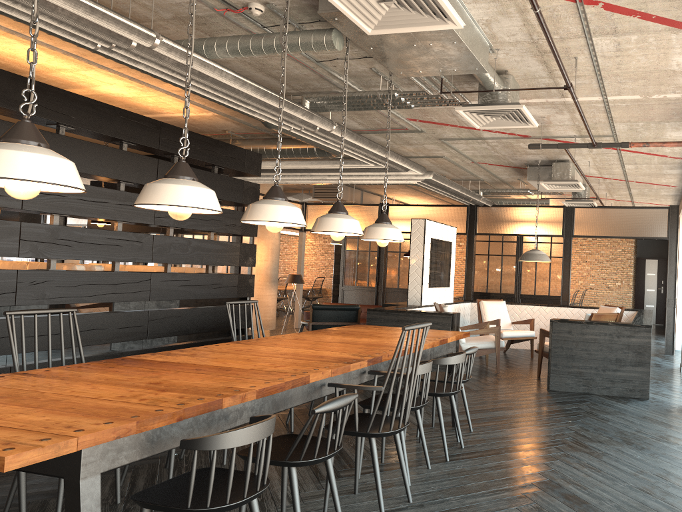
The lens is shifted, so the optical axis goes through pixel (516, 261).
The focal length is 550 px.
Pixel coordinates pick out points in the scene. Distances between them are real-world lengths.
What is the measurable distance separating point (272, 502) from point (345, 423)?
2.95ft

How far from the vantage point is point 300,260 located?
12.1 m

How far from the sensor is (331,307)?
26.8 feet

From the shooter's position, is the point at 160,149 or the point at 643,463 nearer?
the point at 643,463

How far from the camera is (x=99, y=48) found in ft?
12.3

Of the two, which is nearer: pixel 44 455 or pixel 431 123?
pixel 44 455

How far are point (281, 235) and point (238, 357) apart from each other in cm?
1592

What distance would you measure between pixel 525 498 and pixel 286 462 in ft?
4.84

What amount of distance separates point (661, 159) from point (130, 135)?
642 cm

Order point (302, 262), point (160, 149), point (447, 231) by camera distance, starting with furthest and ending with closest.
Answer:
point (302, 262) > point (447, 231) > point (160, 149)

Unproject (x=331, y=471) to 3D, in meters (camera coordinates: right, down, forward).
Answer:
(-0.90, 1.02, 2.69)

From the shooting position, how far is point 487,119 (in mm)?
5034

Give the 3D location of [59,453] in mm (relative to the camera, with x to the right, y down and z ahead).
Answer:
(-1288, 541, 1563)

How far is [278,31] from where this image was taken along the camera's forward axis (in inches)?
166

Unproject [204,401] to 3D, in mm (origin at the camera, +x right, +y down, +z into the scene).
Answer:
(-1181, 527, 2096)

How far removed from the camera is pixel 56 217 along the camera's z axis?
4.83m

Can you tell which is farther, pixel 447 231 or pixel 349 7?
pixel 447 231

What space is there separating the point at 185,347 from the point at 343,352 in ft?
11.9

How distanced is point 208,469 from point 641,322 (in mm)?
5184

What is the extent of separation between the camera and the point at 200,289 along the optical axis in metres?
6.24

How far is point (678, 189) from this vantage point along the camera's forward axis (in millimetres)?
10508

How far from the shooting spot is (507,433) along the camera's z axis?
464 centimetres

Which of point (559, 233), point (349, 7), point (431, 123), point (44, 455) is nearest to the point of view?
point (44, 455)
